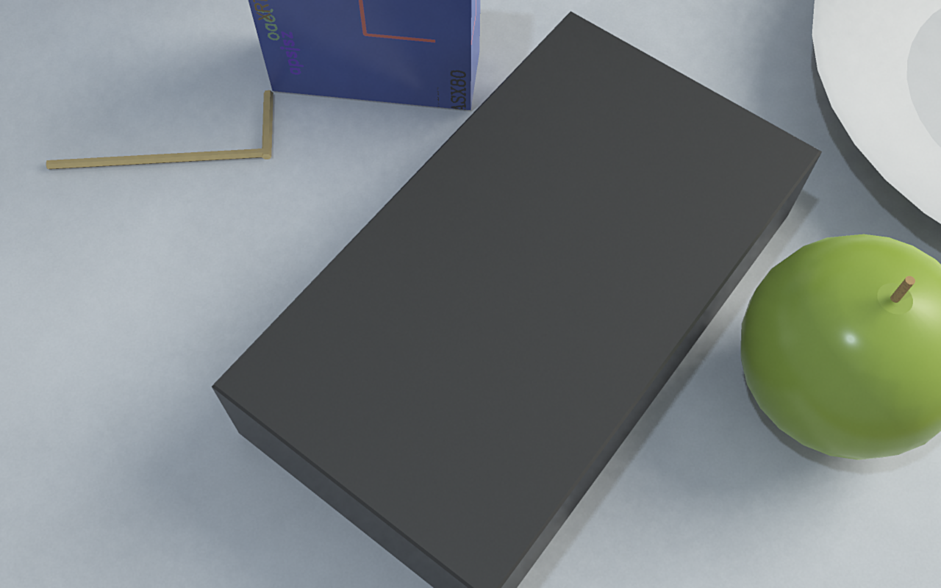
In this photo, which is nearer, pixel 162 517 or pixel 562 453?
pixel 562 453

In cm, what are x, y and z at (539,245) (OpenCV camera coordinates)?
(2.0, -1.4, 29.4)

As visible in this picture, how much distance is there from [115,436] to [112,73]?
0.477ft

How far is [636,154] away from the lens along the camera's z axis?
31.0cm

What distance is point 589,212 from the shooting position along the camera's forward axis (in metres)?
0.300

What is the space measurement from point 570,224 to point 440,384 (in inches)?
2.51

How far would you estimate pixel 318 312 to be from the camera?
28.4cm

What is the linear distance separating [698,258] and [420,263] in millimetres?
81

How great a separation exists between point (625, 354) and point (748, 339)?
0.038 m

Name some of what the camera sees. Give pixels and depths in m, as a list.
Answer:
- box (517,306): 0.285 m

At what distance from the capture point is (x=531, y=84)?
322 millimetres

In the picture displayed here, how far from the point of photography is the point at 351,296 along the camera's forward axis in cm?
28.6

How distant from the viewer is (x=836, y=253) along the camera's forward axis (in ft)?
0.904

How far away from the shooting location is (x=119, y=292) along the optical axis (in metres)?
0.331

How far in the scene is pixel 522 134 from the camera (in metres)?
0.313

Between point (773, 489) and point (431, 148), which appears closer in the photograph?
point (773, 489)

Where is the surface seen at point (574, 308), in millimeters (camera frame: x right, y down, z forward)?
(30, 4, 285)
